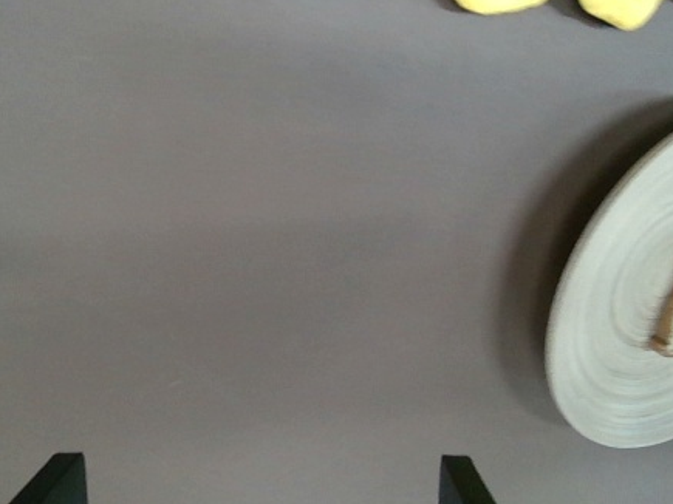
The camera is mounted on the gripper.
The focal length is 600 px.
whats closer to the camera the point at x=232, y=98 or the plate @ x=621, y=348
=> the point at x=232, y=98
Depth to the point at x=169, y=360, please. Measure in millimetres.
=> ~374 mm
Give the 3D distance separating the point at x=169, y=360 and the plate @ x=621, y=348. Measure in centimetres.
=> ~37.5 cm
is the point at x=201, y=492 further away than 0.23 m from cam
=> yes
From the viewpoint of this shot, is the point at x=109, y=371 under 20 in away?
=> yes
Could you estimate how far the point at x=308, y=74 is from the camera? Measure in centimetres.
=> ~34.4 cm
